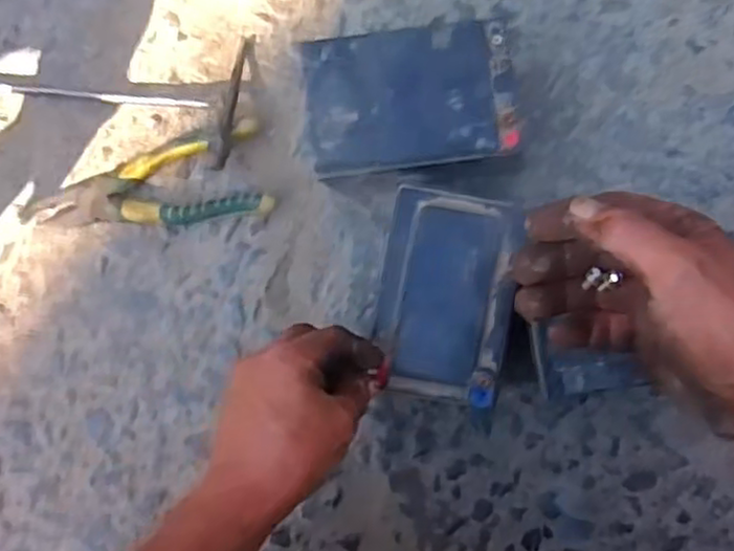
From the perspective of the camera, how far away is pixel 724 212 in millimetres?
557

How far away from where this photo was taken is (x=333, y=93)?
51.4 cm

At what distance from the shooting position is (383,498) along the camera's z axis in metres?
0.606

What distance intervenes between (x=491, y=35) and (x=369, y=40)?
8.7 cm

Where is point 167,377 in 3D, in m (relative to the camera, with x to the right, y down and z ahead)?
(-0.160, 0.086, 0.643)

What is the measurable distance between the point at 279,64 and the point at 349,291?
0.200 meters

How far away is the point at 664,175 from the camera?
55.8 centimetres

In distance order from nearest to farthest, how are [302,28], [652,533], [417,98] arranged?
[417,98], [652,533], [302,28]

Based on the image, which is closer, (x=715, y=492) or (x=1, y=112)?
(x=715, y=492)

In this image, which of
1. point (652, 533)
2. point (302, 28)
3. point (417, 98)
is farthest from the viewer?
point (302, 28)

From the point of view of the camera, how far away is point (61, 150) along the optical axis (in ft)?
2.175

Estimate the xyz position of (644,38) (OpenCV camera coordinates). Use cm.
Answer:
(23.3, -19.9, 57.1)

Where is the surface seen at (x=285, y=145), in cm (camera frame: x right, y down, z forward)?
(-6.3, -10.9, 62.6)

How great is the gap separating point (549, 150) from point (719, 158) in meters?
0.143

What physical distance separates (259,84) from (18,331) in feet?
0.951

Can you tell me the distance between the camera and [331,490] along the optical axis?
0.613m

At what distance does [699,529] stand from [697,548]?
0.016 meters

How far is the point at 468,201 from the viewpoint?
0.502 metres

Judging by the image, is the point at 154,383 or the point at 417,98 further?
the point at 154,383

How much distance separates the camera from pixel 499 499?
0.584m

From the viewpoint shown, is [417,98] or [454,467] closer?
[417,98]

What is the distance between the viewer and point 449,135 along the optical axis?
496 mm

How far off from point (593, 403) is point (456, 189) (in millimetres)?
211
